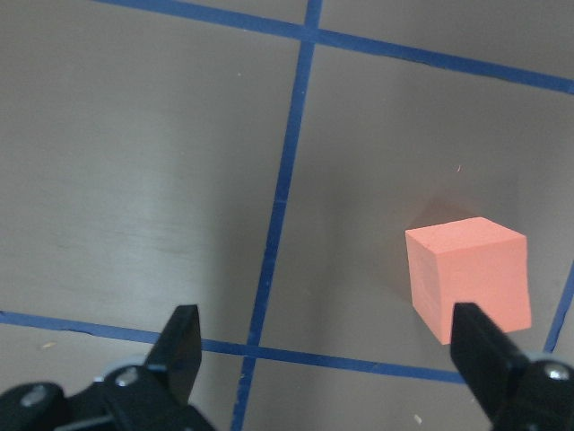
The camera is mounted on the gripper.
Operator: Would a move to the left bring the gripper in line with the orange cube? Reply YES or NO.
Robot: NO
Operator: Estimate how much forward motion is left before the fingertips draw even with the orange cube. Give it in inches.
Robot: 4.2 inches
